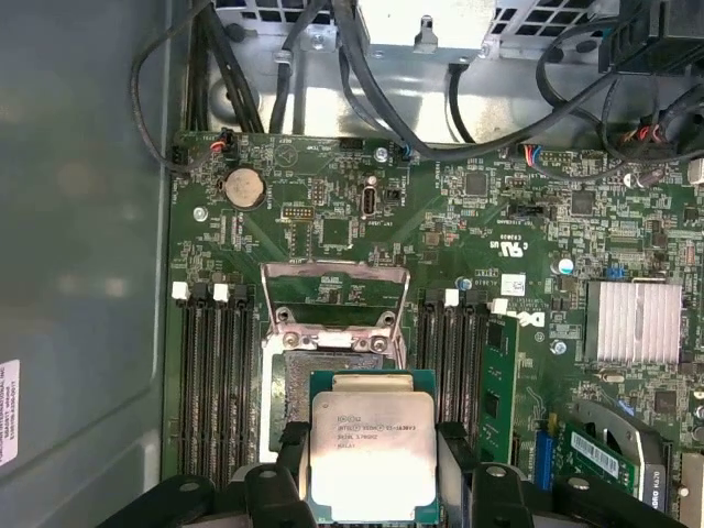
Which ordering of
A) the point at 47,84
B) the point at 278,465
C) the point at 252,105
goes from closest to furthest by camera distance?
the point at 278,465 < the point at 47,84 < the point at 252,105

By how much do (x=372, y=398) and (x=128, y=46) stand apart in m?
0.177

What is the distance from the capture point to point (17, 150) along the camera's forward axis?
124 millimetres

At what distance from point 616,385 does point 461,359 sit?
88mm

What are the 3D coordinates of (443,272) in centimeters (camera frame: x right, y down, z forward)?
(5.0, 0.2, 23.4)

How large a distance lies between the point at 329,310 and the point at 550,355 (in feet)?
0.400

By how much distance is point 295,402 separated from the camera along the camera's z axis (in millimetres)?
229

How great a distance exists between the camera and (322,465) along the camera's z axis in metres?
0.147

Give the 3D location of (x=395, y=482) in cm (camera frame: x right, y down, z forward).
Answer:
(1.6, 7.2, 14.6)

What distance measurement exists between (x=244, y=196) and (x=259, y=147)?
28mm

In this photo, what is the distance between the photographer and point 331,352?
0.752 feet

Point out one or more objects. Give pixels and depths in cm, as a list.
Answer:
- motherboard (330, 220): 23.3 cm
- cpu (372, 461): 14.7 cm

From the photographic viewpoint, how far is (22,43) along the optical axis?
0.124m

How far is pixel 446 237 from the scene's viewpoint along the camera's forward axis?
0.233 m

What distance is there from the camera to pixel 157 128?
0.713 ft

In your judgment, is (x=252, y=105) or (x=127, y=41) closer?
(x=127, y=41)

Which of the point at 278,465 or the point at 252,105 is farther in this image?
the point at 252,105

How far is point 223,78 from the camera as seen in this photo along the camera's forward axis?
0.239 metres
